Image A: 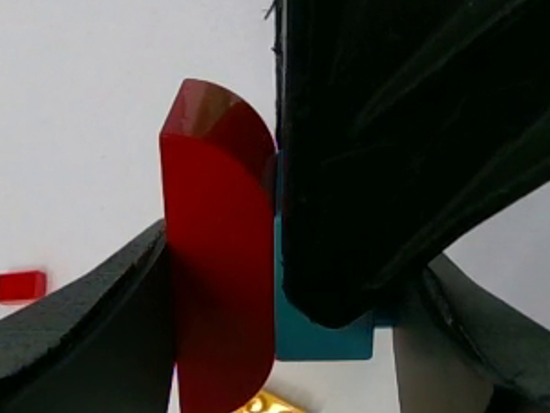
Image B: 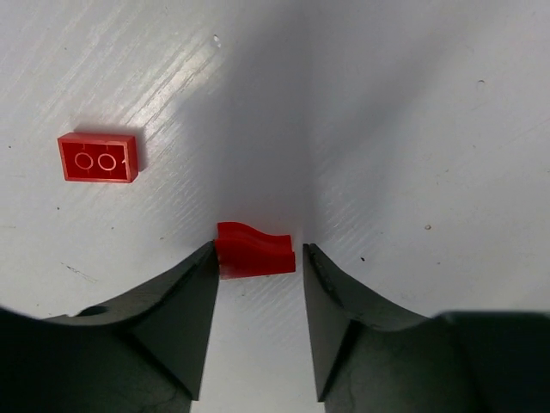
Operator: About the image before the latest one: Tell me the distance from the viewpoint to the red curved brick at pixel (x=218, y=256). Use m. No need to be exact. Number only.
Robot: 0.13
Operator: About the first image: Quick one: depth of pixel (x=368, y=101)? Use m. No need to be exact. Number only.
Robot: 0.11
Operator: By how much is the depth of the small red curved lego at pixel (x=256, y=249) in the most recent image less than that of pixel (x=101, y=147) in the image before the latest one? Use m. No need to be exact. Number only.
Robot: 0.29
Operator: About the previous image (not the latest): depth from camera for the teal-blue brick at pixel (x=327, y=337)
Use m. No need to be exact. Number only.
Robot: 0.14
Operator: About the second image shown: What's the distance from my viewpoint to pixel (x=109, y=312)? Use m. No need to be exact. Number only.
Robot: 0.07
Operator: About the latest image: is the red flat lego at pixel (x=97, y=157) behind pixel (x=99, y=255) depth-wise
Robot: no
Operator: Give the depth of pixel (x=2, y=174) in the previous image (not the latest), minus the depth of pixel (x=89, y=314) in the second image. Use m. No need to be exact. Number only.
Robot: 0.37
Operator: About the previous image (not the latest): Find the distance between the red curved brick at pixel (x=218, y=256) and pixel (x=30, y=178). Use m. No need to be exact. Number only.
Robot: 0.33
